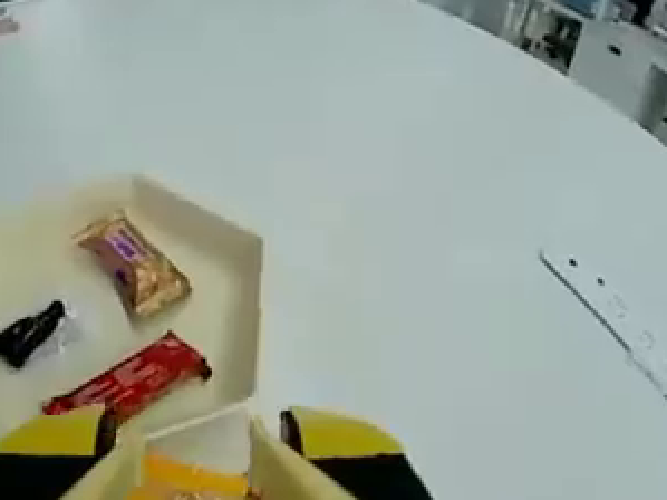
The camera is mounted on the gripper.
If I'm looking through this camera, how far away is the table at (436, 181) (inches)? Roughly 17.7 in.
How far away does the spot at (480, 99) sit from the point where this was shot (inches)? Roughly 25.2 in.
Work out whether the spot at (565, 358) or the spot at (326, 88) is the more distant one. The spot at (326, 88).
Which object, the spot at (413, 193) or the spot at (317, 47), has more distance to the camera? The spot at (317, 47).
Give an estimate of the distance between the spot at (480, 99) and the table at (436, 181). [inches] Roughly 10.6 in.
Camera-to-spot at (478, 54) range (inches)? Roughly 32.2 in.
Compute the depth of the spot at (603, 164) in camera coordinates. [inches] Roughly 23.0 in.
